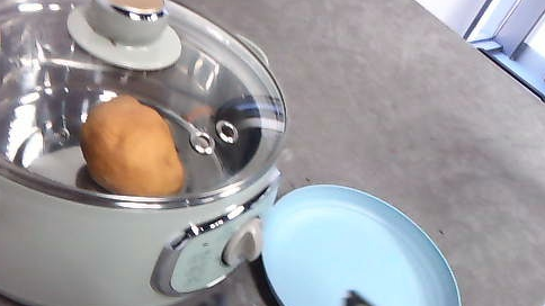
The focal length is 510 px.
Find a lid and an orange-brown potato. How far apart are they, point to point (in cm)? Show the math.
Lid: at (10, 87), depth ~ 36.5 cm
Orange-brown potato: at (127, 143), depth ~ 35.2 cm
Difference in the image plane ~ 9.6 cm
Depth difference = 36.5 - 35.2 = 1.3 cm
Distance = sqrt(difference in the image plane**2 + depth difference**2) = sqrt(9.6**2 + 1.3**2) = 9.7 cm
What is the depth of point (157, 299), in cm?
35.3
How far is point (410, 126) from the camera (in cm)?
71.8
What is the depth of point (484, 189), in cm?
67.4
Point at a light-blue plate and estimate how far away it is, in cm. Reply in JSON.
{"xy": [336, 241], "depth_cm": 50.3}
